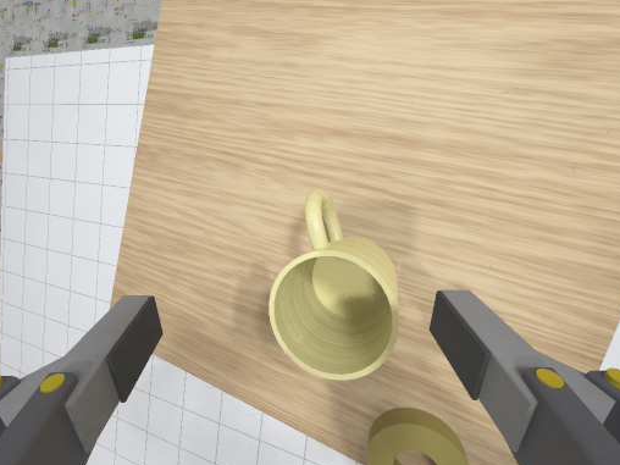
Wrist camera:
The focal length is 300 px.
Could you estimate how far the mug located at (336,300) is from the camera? 0.244 m.
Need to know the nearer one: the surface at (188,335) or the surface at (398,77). The surface at (398,77).
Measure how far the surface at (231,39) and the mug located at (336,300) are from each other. 0.247 m.
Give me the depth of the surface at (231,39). 0.257 m.
